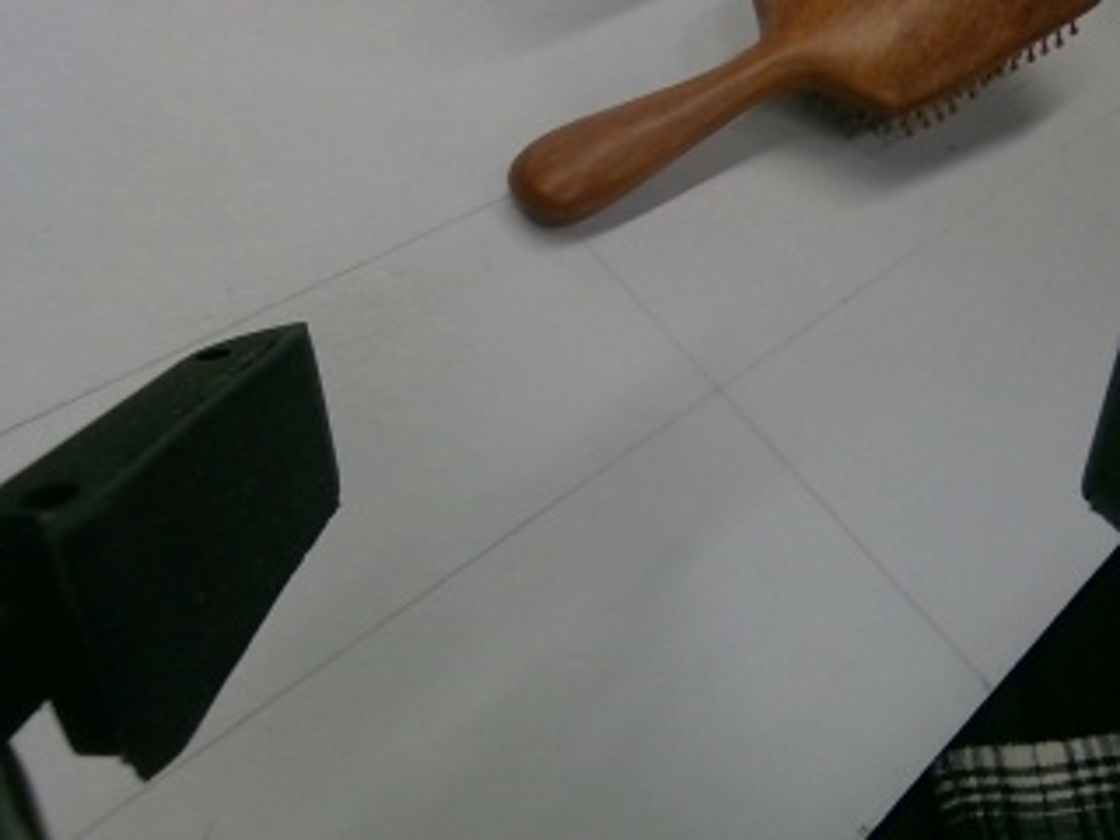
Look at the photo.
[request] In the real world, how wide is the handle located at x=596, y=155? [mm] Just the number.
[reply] 23
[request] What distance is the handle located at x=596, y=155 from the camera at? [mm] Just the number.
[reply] 232
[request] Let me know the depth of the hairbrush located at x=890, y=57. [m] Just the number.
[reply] 0.25
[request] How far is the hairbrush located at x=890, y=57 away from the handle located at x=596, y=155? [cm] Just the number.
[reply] 10
